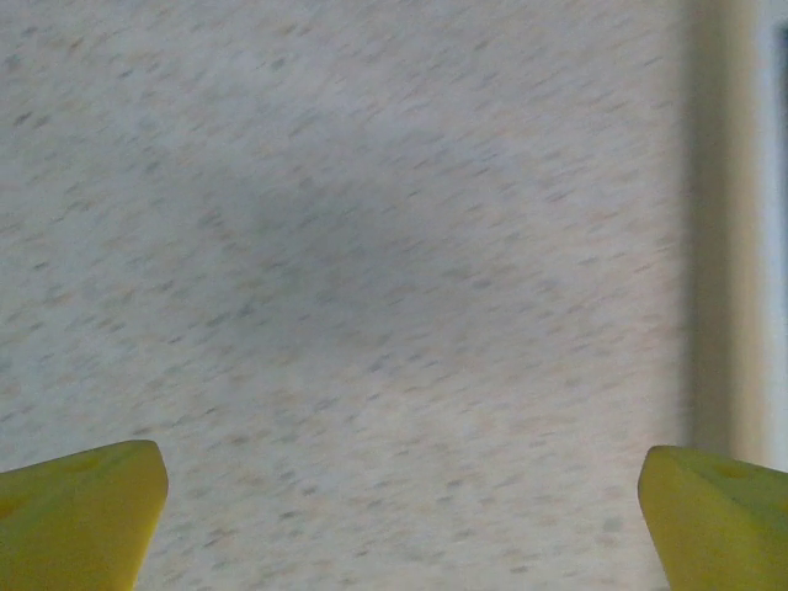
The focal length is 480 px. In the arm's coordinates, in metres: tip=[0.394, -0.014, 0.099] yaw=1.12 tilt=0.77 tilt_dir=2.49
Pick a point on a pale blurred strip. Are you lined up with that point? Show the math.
Pale blurred strip: pixel (745, 222)
Spot straight below the gripper: (357, 452)
Gap right in the image ≈ 0.183 m
Gap up in the image ≈ 0.104 m
Image right, in the arm's axes = (cos(yaw), sin(yaw)) = (cos(1.12), sin(1.12)) = (0.436, 0.900)
Image up, in the arm's axes = (-sin(yaw), cos(yaw)) = (-0.900, 0.436)
Move = gap right · image right + gap up · image up = 0.183 · (0.436, 0.900) + 0.104 · (-0.900, 0.436) = (-0.014, 0.210) m
New position = tip + move = (0.394, -0.014) + (-0.014, 0.210) = (0.380, 0.196) m
Distance to move = √((-0.014)² + 0.210²) = 0.210 m
Lined up (within 0.02 m)? 0.210 ≥ 0.02, so no
